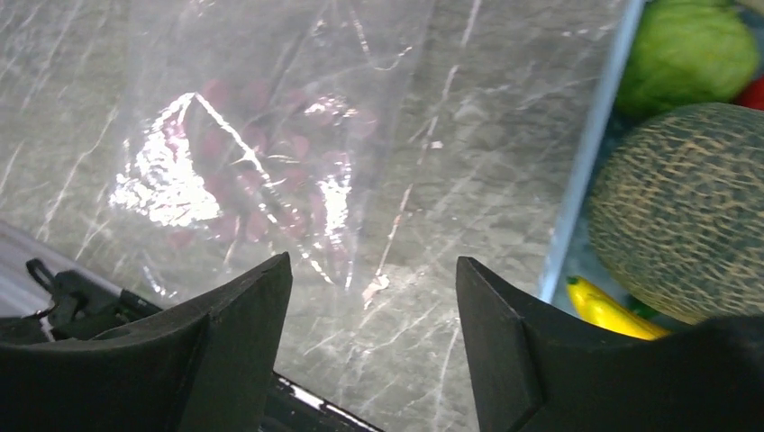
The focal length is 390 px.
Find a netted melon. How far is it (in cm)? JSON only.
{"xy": [677, 191], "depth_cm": 17.5}
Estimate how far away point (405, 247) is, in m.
0.33
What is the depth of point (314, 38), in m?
0.33
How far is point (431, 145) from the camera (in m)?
0.32
